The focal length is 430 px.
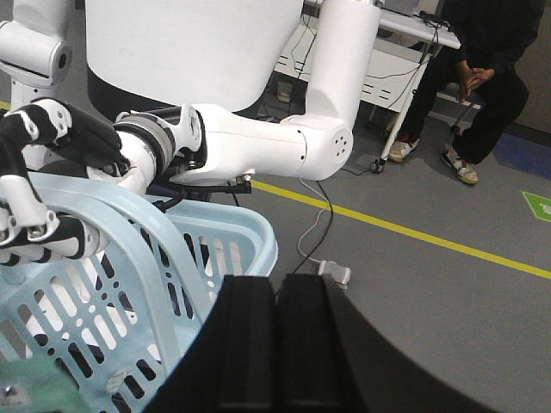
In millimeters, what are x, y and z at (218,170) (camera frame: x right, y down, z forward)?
(-63, -25, 468)

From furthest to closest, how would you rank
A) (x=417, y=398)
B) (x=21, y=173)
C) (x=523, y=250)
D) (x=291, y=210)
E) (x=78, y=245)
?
(x=523, y=250) → (x=291, y=210) → (x=78, y=245) → (x=21, y=173) → (x=417, y=398)

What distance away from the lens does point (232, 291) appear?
0.108 meters

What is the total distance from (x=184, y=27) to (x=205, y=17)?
0.029m

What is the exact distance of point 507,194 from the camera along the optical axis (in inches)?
103.67

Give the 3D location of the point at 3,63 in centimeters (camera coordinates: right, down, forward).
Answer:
(-42.5, -20.5, 66.8)

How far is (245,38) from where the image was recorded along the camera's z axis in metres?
0.550

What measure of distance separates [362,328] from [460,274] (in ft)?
6.410

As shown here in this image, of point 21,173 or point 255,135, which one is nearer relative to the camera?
point 21,173

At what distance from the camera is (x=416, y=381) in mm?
74

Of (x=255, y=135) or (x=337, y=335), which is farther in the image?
(x=255, y=135)

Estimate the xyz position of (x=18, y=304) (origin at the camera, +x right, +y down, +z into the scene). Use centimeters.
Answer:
(-21.6, 9.3, 36.1)

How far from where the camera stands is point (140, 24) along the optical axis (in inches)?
21.06

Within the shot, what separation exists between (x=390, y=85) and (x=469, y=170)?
0.835 meters

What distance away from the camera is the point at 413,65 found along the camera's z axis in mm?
2097

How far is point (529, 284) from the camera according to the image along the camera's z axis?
1.930 meters

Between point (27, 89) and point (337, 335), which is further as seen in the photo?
point (27, 89)

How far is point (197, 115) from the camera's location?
45.3 centimetres

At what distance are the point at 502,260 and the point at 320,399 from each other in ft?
7.330

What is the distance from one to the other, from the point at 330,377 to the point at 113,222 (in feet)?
0.623

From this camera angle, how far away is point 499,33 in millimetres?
2246

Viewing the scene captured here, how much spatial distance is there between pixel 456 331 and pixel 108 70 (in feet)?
4.941

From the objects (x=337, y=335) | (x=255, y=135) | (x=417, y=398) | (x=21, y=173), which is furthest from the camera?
(x=255, y=135)
